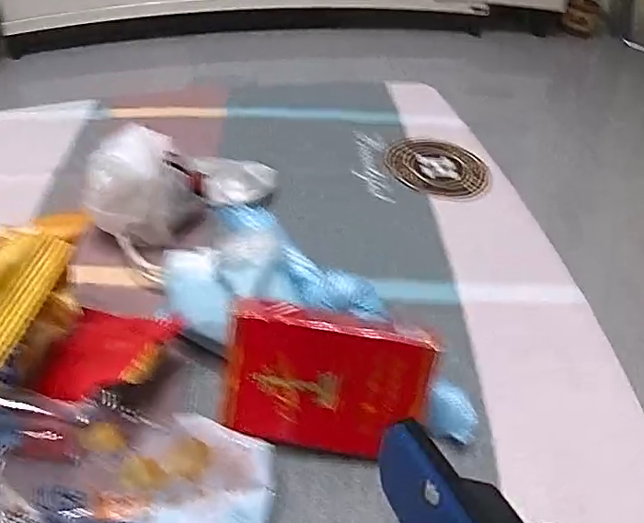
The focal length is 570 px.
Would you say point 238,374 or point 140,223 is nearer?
point 238,374

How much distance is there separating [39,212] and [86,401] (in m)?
0.20

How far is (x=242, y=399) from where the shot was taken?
237mm

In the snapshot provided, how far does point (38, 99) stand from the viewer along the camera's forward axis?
54.53 inches

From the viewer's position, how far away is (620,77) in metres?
1.85

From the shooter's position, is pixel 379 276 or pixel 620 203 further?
pixel 620 203

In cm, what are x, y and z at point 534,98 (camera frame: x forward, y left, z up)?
(158.4, -66.2, 47.3)

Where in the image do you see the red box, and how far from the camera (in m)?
(327,381), 0.233 m

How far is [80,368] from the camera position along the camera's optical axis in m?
0.22

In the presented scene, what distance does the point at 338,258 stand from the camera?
1.131ft

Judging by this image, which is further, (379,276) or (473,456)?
(379,276)

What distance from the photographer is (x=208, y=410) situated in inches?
10.08

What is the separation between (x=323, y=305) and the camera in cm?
27.9

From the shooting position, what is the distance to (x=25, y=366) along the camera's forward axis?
0.21m

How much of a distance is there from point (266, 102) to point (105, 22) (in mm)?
1463

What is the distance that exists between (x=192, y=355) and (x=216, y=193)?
12.7 cm

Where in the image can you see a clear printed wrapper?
(115, 501)

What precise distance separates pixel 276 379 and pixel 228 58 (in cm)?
154.8

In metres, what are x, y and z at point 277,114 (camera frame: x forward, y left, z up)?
(0.474, 0.035, 0.125)
